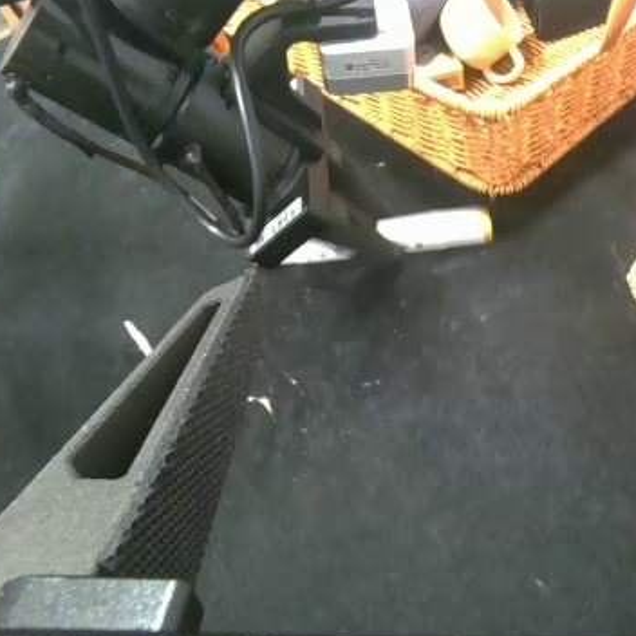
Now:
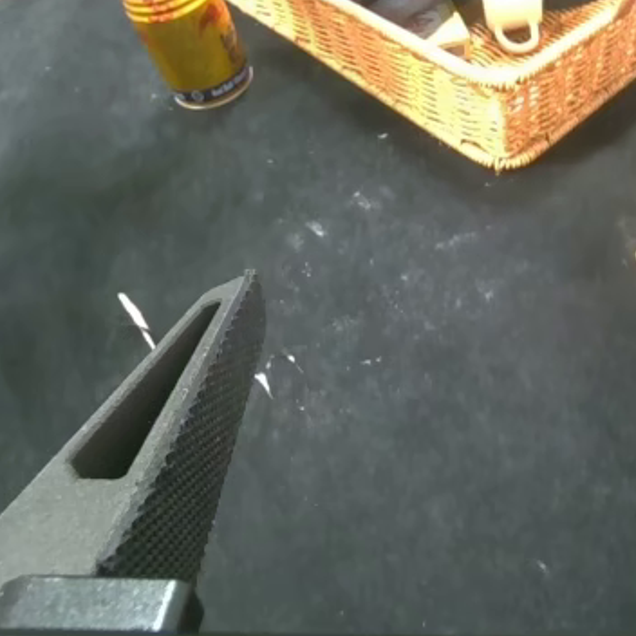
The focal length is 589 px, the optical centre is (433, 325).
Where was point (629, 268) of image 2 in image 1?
[620, 290]
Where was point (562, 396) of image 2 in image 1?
[557, 416]
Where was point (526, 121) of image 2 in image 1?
[519, 150]
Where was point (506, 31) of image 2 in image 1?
[493, 63]
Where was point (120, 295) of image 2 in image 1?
[126, 323]
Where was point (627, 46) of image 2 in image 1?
[615, 75]
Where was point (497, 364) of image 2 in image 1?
[493, 385]
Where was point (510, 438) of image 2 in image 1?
[506, 458]
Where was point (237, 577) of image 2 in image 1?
[242, 598]
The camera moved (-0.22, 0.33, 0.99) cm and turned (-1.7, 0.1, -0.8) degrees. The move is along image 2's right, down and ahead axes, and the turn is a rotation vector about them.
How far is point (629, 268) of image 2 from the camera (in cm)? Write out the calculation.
In image 1: (620, 290)
Lens distortion: small
Without the rotation = (620, 290) rotated by (1.7, -0.1, 0.8) degrees = (620, 275)
Shift in x = 620 - 629 = -9 px, too small to triangulate
Depth by eye ≈ 32.3 cm
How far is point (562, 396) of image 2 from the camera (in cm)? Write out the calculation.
In image 1: (557, 416)
Lens distortion: small
Without the rotation = (557, 416) rotated by (1.7, -0.1, 0.8) degrees = (554, 400)
Shift in x = 554 - 562 = -8 px, too small to triangulate
Depth by eye ≈ 28.8 cm
